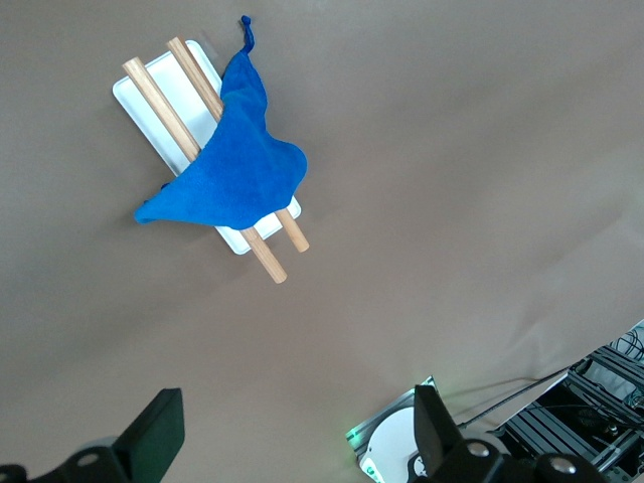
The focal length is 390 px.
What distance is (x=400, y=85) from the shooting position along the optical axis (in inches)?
20.80

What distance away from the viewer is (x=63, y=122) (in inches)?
16.06

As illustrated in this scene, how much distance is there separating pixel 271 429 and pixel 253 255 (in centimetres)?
30.4

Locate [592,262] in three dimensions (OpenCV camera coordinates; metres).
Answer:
(0.549, 0.033, 0.795)

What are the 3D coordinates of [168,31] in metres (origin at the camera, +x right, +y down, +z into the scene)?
(-0.169, -0.231, 0.416)

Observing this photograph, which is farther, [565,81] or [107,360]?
[565,81]

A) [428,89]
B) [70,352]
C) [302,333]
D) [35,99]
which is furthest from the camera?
[302,333]

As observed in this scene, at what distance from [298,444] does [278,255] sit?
349mm

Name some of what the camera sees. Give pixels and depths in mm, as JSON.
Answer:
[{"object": "rack", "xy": [159, 104], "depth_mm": 318}]

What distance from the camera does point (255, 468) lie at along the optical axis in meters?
0.645

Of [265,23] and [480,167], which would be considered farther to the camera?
[480,167]

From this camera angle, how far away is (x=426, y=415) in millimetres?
130

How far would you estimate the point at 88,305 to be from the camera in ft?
1.551

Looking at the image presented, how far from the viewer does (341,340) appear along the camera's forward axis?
62.8 cm

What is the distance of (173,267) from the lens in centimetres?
49.6

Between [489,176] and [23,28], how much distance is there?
0.622 meters

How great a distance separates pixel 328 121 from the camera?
509mm

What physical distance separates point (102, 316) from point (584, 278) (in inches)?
34.45
